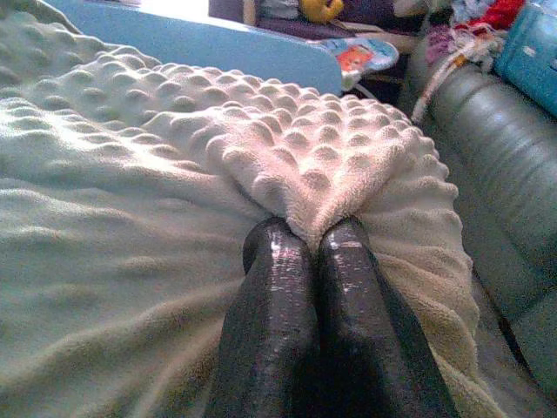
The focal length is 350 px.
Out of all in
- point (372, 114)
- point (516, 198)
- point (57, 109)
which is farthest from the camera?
point (516, 198)

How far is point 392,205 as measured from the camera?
0.127m

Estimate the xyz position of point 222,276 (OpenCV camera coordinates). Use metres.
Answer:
(-0.016, 0.020, 0.101)

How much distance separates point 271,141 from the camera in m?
0.132

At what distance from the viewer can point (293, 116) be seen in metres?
0.171

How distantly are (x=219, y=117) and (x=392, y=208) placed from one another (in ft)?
0.237

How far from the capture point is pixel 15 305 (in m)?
0.083

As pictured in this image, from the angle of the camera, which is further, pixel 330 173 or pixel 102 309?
pixel 330 173

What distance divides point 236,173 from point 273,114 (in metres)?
0.059

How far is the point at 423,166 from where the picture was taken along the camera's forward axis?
15.3 centimetres

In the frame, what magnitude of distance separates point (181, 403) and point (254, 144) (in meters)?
0.078

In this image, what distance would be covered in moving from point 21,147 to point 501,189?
89.4cm

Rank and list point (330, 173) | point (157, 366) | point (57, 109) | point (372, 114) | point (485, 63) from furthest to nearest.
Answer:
point (485, 63)
point (372, 114)
point (57, 109)
point (330, 173)
point (157, 366)

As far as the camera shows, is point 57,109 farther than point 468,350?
Yes

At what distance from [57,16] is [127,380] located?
0.215 meters

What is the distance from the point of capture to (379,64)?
1.324 meters

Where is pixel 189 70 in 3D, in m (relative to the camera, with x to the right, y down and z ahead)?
(-0.046, -0.070, 0.182)

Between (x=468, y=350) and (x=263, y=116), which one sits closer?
(x=468, y=350)

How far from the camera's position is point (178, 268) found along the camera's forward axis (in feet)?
0.321

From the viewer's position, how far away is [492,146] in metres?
0.849

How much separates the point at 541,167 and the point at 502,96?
295 millimetres

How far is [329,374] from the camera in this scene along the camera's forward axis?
0.198ft

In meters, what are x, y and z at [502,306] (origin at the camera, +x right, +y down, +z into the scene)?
(0.519, 0.231, 0.818)
